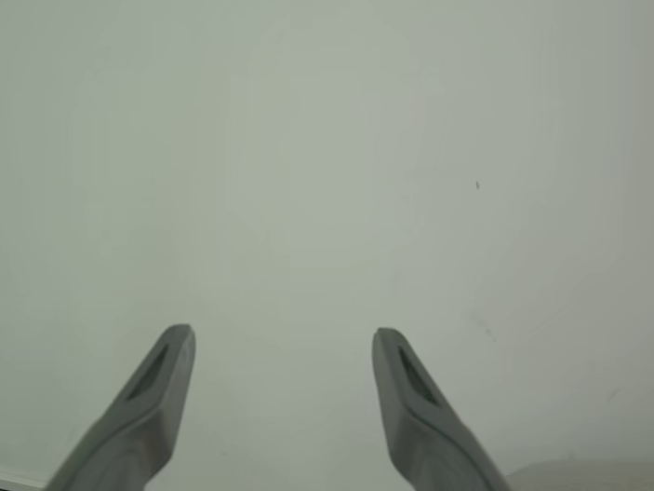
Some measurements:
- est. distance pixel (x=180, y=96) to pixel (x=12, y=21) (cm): 27.0
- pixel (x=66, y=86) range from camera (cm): 61.5
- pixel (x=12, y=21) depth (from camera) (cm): 61.6
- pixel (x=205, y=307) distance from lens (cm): 62.9
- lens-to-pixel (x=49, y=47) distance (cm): 61.2
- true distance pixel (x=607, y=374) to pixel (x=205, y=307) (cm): 52.6
